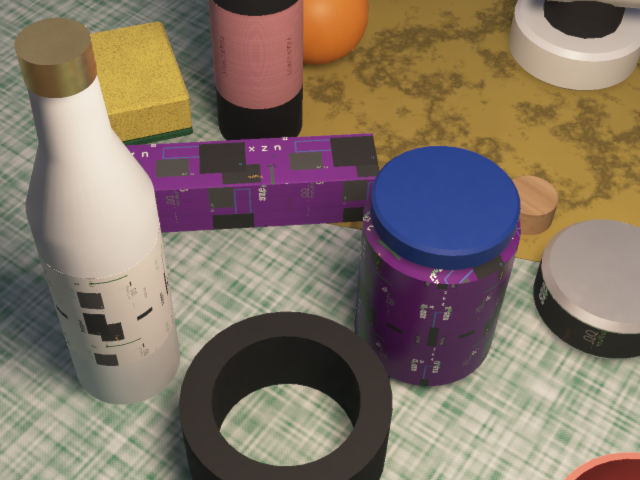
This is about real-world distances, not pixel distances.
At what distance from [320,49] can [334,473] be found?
339mm

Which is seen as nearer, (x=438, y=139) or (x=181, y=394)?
(x=181, y=394)

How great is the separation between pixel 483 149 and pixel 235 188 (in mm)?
188

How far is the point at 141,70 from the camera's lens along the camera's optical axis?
0.676m

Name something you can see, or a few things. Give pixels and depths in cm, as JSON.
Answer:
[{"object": "bottle", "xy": [95, 224], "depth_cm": 43.6}, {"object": "cylinder", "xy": [536, 204], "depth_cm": 62.1}]

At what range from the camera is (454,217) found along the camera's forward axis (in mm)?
480

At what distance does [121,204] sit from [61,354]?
0.164m

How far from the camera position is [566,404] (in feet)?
1.811

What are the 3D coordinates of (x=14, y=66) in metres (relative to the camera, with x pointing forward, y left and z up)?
(0.731, 0.229, 0.130)

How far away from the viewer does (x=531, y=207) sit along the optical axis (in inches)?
24.38

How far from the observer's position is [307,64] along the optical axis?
73.8cm

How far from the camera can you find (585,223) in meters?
0.593

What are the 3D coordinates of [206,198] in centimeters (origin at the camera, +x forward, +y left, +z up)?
(60.5, 7.1, 2.6)

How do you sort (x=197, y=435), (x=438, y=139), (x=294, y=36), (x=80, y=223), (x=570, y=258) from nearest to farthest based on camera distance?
(x=80, y=223)
(x=197, y=435)
(x=570, y=258)
(x=294, y=36)
(x=438, y=139)

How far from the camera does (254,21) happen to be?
1.940 feet

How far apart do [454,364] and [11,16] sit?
464mm

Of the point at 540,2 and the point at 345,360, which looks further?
the point at 540,2

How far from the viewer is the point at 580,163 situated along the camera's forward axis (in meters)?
0.675
